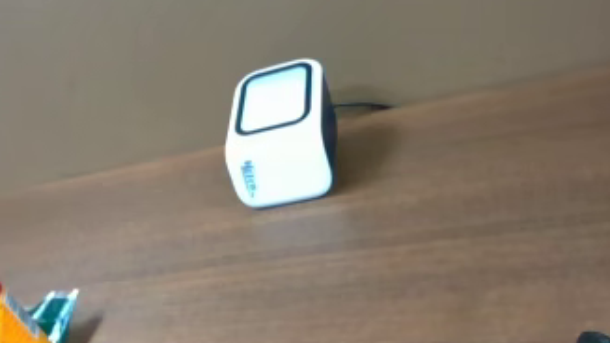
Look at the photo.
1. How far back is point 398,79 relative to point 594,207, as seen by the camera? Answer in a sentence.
Along the optical axis, point 398,79 lies beyond point 594,207 by 21.5 cm.
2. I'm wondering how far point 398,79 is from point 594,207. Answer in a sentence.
Point 594,207 and point 398,79 are 26.3 cm apart.
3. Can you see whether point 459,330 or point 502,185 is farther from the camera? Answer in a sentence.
Between point 459,330 and point 502,185, the one lying at greater depth is point 502,185.
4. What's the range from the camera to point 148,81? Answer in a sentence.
Seen from the camera, point 148,81 lies at a depth of 67.7 cm.
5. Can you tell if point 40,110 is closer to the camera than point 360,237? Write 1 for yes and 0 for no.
0
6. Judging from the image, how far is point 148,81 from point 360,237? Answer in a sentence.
Point 360,237 lies at a distance from point 148,81 of about 34.5 cm.
